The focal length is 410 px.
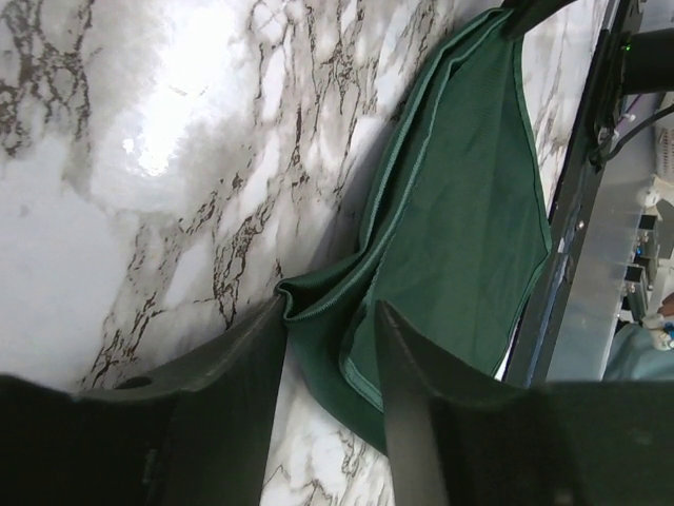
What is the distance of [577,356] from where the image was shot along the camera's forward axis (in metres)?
0.582

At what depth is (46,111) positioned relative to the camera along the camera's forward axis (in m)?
0.093

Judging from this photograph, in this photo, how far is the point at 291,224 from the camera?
0.152m

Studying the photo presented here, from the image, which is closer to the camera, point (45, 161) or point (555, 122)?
point (45, 161)

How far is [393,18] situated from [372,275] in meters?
0.110

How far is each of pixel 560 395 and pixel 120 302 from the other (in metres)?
0.111

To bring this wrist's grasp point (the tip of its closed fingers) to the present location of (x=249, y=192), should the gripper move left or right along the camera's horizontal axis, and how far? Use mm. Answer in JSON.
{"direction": "left", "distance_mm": 24}

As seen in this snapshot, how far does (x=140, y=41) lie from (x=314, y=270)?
0.310 feet

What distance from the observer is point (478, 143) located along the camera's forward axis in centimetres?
23.7

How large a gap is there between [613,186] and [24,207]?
65.8 cm

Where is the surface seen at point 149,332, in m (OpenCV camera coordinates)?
(-0.055, 0.022, 0.119)

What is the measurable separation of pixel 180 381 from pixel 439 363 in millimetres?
53

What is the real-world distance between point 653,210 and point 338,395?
95.4 centimetres

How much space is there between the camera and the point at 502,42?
0.734 feet

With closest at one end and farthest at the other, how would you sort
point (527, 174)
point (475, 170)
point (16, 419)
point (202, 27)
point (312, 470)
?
point (16, 419) → point (202, 27) → point (312, 470) → point (475, 170) → point (527, 174)

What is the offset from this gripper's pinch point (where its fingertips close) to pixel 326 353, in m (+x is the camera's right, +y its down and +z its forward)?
(0.001, 0.019, 0.012)

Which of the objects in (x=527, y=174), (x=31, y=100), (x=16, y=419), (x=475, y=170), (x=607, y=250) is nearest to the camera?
(x=16, y=419)

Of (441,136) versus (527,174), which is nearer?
(441,136)

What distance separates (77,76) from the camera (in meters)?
0.096

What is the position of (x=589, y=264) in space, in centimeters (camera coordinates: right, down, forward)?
(32.7, 0.8, 53.6)

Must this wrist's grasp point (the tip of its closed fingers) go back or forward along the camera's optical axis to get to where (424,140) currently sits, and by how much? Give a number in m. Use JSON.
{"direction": "forward", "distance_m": 0.034}

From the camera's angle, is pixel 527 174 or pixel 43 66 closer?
pixel 43 66

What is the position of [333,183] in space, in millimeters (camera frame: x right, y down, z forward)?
(-3, -29, 164)

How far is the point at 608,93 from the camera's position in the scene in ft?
1.420

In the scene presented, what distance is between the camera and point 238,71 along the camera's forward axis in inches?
4.95

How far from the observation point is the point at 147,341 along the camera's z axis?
0.119 metres

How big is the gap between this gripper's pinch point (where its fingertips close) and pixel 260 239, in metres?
0.033
